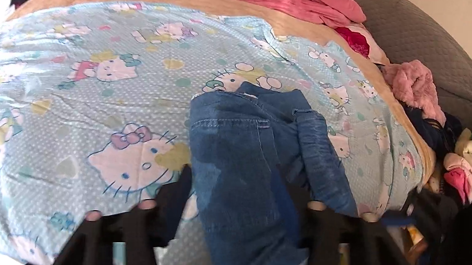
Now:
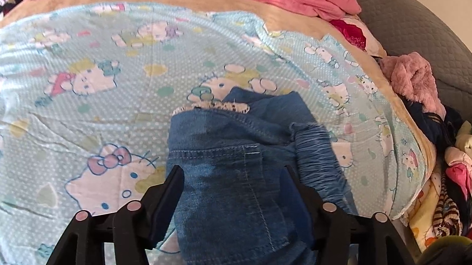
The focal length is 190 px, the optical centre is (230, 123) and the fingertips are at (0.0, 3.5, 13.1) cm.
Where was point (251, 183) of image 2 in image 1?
[264, 155]
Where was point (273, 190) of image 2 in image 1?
[281, 163]
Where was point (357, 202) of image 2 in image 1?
[353, 190]
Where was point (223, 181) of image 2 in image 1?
[240, 152]
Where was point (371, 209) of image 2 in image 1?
[367, 198]
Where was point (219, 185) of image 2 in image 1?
[236, 155]
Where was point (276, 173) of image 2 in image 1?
[283, 149]
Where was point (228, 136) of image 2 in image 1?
[244, 111]
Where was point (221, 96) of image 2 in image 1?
[232, 89]
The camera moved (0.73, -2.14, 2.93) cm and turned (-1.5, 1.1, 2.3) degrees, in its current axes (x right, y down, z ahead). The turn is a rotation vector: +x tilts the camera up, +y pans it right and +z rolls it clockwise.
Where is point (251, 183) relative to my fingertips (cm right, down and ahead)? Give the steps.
Match in image 1: (264, 155)
Lens distortion: small
With the camera's turn undone = (264, 155) rotated by (1.5, -1.1, -2.3) degrees = (261, 149)
Disparity in y = 149 - 183 = -34 px
Pixels from centre = 149 - 123 = 26 px
Depth = (focal length × move down - pixels from centre × move ahead) / disparity = (190 × (-2.14) - 26 × 2.93) / (-34) = (-406.6 - 76.18) / (-34) = -482.78 / (-34) = 14.2 cm
Right of the camera ≈ 1.6 cm
Down from the camera ≈ 4.7 cm
From the fingertips = (right, down, depth) - fingertips = (1.6, 4.7, 14.2) - (0.0, 3.5, 13.1) = (1.6, 1.2, 1.1) cm
If I closed now, would that point be between the fingertips? maybe
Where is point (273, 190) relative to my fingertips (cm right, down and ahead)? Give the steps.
Match in image 1: (281, 163)
Lens distortion: too large to triangulate
Depth ≈ 13.6 cm
Right of the camera ≈ 3.2 cm
Down from the camera ≈ 5.1 cm
From the fingertips = (right, down, depth) - fingertips = (3.2, 5.1, 13.6) - (0.0, 3.5, 13.1) = (3.2, 1.6, 0.5) cm
If I closed now, would that point be between the fingertips? maybe
